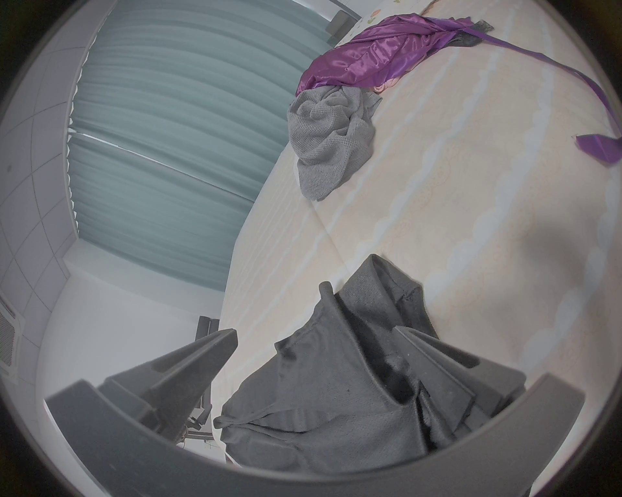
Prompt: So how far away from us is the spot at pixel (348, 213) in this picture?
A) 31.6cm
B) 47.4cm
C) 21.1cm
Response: C

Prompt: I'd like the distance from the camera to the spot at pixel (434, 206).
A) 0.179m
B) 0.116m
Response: B

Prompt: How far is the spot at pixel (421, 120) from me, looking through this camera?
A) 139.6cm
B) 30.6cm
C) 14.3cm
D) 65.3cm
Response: C

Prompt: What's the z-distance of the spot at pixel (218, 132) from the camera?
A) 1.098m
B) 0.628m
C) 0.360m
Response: A

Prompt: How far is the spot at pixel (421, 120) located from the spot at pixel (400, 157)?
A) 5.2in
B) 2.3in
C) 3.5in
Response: B

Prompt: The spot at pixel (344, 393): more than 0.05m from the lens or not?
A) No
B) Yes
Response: B

